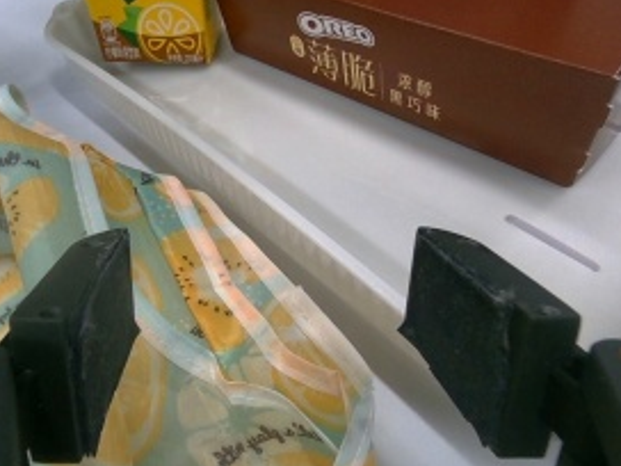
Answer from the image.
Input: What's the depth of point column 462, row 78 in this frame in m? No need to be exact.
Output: 0.20
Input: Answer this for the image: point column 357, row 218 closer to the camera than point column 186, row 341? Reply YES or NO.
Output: NO
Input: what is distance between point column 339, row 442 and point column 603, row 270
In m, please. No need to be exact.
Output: 0.12
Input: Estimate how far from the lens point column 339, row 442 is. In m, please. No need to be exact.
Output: 0.12
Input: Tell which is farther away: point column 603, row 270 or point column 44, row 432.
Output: point column 603, row 270
